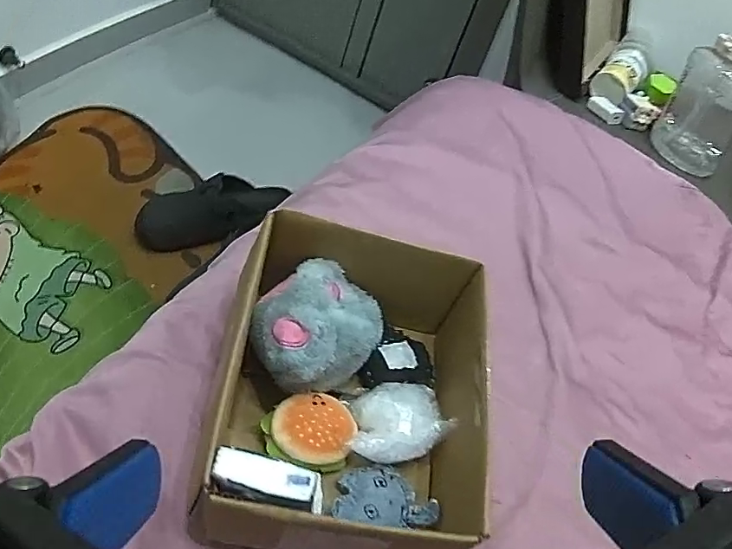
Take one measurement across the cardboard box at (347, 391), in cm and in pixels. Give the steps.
Actual size ≈ 15.8 cm
Opposite edges: (218, 372), (487, 412)
Size in pixels = sqrt((487 - 218)^2 + (412 - 372)^2) = 272 px
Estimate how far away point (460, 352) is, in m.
0.435
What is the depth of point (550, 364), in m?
0.517
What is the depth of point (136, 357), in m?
0.422
